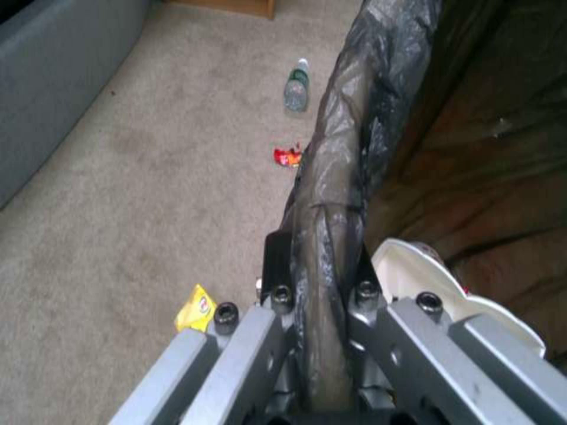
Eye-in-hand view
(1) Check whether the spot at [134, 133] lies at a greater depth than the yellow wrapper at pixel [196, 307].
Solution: yes
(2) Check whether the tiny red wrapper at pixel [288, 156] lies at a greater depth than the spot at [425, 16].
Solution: yes
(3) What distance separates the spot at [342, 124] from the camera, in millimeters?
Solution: 128 millimeters
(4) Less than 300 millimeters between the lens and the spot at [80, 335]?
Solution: no
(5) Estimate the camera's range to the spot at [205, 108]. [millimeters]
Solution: 796 millimeters
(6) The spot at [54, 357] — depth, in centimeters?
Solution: 44 centimeters
